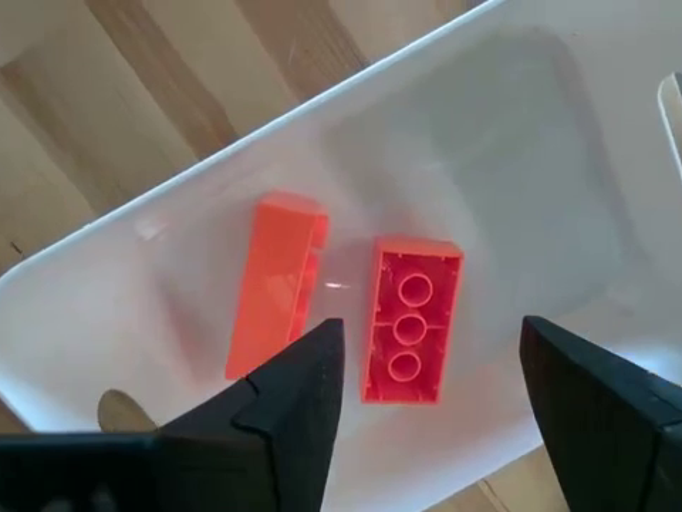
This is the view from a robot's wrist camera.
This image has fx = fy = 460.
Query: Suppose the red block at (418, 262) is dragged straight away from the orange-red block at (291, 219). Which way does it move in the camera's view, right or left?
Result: right
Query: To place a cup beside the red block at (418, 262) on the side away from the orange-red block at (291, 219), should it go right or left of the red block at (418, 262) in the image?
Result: right
